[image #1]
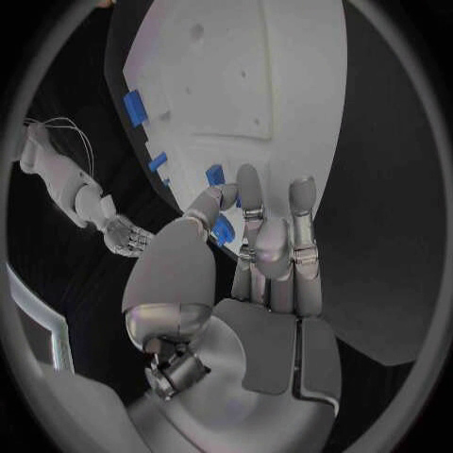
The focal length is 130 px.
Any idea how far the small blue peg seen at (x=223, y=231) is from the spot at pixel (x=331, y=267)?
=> 18.3 cm
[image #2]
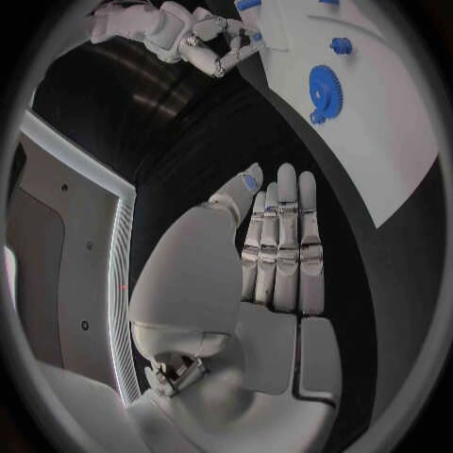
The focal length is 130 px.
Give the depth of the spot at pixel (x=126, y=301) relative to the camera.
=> 122.9 cm
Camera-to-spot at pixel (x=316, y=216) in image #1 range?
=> 11.5 cm
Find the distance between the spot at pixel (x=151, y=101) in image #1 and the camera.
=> 14.4 cm
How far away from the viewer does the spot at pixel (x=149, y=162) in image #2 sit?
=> 165.5 cm
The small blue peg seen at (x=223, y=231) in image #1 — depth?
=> 23.8 cm
